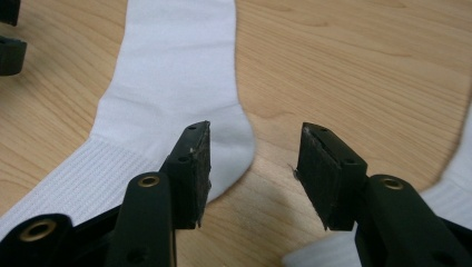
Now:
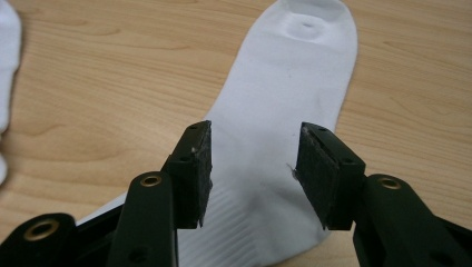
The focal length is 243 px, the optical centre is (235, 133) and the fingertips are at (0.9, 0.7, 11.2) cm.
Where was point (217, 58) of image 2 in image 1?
[448, 74]
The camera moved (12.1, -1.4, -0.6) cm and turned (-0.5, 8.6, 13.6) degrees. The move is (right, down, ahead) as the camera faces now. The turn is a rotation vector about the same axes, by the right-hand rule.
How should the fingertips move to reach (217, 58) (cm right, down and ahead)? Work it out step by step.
Match in image 1: (448, 74)
Lens distortion: small
Corrected for the turn = (448, 74) rotated by (0.5, -8.6, -13.6) degrees = (374, 38)
Shift in x = 374 - 217 = 157 px
Pixels from centre = 374 - 235 = 139 px
Depth = (focal length * move right - pixels from centre * move ahead) / shift = (243 * 12.1 - 139 * (-0.6)) / 157 = (2940.3 - (-83.4)) / 157 = 3023.7 / 157 = 19.3 cm
Right of the camera = (x - centre x) * depth / focal length = (217 - 235) * 19.3 / 243 = -1.4 cm
Down from the camera = (y - centre y) * depth / focal length = (58 - 133) * 19.3 / 243 = -6.0 cm
From the fingertips = (right, down, depth) - fingertips = (-1.4, -6.0, 19.3) - (0.9, 0.7, 11.2) = (-2.3, -6.7, 8.1) cm
If I closed now, would that point be between the fingertips? no
